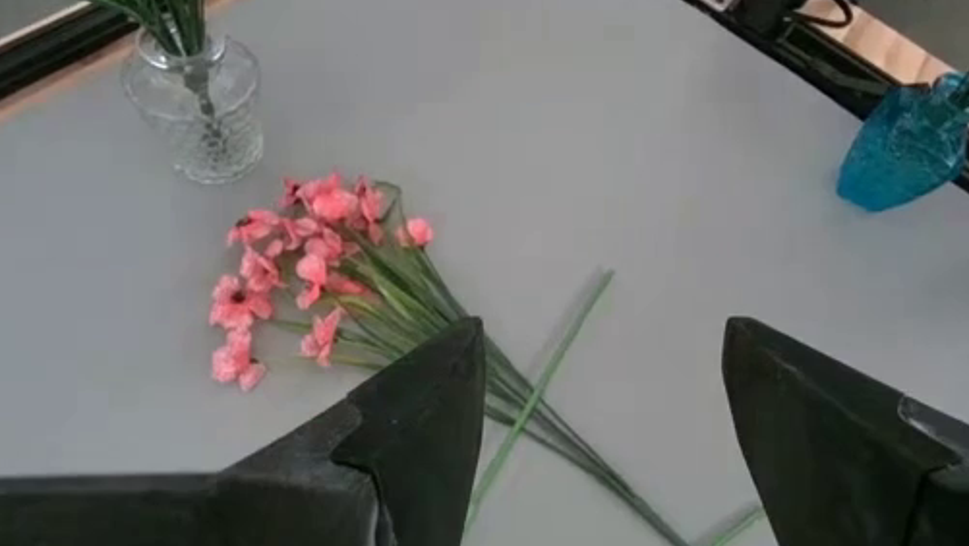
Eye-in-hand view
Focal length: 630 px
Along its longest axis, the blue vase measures 0.121 m.
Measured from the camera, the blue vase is 0.495 m away.
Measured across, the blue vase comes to 0.080 m.
